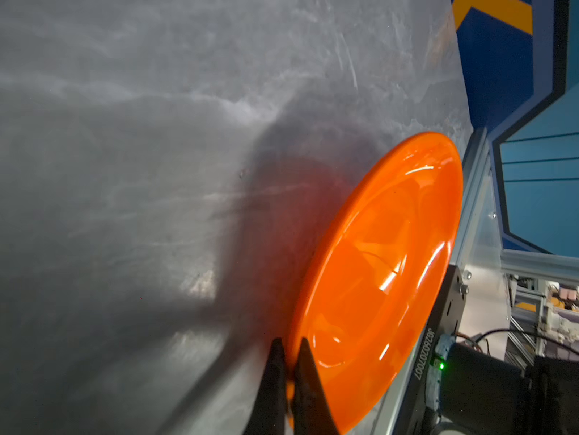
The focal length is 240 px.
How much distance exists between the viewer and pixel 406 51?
0.584ft

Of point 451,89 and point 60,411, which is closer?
point 60,411

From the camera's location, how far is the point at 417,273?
16.6 cm

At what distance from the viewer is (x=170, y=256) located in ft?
0.260

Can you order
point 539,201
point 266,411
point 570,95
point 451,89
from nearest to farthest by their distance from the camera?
point 266,411 → point 451,89 → point 570,95 → point 539,201

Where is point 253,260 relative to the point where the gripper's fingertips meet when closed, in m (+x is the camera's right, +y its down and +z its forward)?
(-0.014, -0.033, 0.005)

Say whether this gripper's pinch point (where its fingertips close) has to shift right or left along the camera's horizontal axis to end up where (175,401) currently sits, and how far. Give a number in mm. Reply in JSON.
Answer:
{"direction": "left", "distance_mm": 38}

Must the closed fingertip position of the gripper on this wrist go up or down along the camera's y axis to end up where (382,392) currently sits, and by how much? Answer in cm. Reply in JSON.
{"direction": "down", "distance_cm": 5.0}

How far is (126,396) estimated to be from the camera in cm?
7.4

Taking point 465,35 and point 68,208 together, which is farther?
point 465,35

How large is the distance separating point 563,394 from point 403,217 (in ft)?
0.537

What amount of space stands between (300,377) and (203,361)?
0.126 feet

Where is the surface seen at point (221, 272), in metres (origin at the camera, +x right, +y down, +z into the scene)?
(-0.025, 0.019, 0.091)

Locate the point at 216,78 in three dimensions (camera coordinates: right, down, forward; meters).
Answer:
(-0.026, -0.046, 0.085)

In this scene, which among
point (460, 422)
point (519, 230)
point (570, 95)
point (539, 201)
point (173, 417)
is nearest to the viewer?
point (173, 417)

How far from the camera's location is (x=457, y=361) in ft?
0.709

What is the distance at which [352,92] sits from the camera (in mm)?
137

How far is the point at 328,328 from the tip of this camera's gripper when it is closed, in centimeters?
3.8

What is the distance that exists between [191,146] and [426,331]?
0.259m

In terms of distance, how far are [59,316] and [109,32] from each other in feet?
0.233

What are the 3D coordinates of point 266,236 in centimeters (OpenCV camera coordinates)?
(-1.0, 0.7, 10.4)

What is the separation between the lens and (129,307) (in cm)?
7.3

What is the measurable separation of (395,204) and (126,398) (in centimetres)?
13.8

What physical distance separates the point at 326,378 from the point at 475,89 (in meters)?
0.387

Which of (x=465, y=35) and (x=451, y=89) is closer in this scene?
(x=451, y=89)

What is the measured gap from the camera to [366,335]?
15.0cm

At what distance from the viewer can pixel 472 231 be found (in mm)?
331
